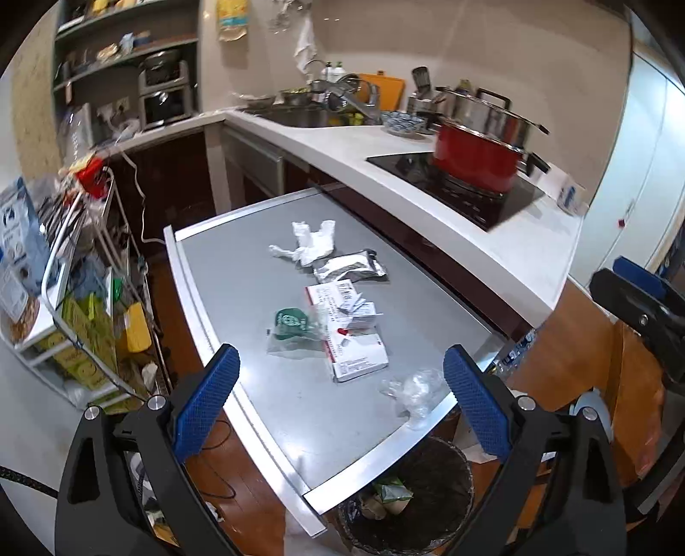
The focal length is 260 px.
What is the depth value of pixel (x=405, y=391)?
0.270 m.
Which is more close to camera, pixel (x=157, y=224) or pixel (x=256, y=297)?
Pixel (x=256, y=297).
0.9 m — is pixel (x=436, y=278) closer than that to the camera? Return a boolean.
True
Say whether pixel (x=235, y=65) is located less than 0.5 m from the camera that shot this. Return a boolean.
False
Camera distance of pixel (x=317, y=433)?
0.255 m.
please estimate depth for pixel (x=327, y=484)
0.211 m.
